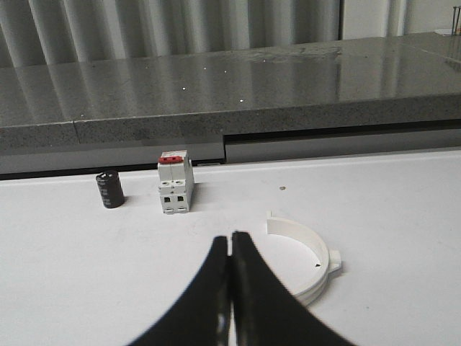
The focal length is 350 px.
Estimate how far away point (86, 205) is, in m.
0.52
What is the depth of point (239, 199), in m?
0.49
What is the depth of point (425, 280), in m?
0.34
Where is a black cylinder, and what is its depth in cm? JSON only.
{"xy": [110, 190], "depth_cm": 49.2}
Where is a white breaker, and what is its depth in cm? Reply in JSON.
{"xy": [174, 182], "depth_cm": 46.4}
